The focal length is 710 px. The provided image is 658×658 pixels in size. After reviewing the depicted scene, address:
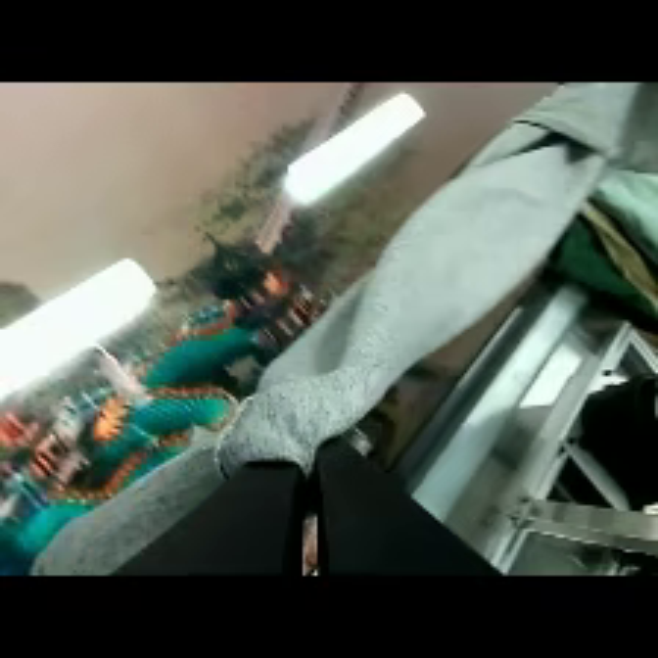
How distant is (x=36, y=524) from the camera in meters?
0.486

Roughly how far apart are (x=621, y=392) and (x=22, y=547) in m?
0.609

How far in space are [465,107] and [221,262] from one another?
0.473 m

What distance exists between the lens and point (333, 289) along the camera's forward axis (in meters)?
0.707

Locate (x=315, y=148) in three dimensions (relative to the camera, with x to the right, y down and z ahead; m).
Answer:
(0.010, -0.208, 0.766)

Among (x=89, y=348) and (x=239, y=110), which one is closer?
(x=89, y=348)

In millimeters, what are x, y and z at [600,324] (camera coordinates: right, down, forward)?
(381, -20, 913)

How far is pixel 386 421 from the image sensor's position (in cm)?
69.4

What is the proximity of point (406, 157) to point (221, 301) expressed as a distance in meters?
0.338

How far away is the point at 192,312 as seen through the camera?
610 mm

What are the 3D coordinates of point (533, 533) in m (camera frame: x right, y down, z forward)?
(0.225, 0.192, 0.700)

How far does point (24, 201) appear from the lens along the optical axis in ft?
1.884

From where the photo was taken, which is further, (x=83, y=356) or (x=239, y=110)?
(x=239, y=110)

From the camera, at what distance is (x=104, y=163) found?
24.75 inches

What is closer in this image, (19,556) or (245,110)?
(19,556)

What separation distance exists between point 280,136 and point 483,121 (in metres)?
0.336

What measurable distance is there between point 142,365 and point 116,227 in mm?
126

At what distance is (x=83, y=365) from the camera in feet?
1.792

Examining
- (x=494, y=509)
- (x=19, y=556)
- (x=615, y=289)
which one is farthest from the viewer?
(x=615, y=289)

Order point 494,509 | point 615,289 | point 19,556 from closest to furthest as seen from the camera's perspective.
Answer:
point 19,556, point 494,509, point 615,289

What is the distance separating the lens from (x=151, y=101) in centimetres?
68.6

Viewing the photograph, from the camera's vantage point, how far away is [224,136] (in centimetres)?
71.2

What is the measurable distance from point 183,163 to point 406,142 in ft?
0.997
